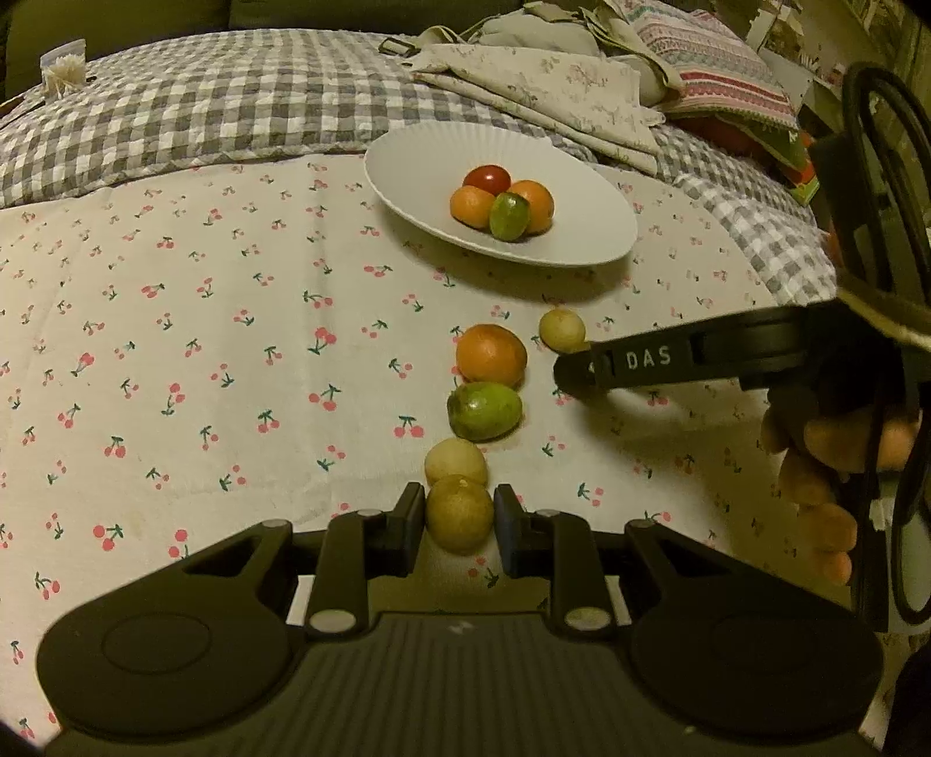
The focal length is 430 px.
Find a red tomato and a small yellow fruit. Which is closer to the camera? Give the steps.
Red tomato: at (493, 180), depth ~ 30.2 cm
Small yellow fruit: at (560, 326), depth ~ 24.7 cm
Compare the depths: 24.7 < 30.2
Closer to the camera: small yellow fruit
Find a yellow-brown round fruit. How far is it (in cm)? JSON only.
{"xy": [470, 203], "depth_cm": 28.5}
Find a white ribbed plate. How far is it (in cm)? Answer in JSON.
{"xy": [418, 164], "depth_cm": 31.5}
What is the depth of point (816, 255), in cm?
34.8
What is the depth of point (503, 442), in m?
0.21
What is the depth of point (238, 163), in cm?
30.8
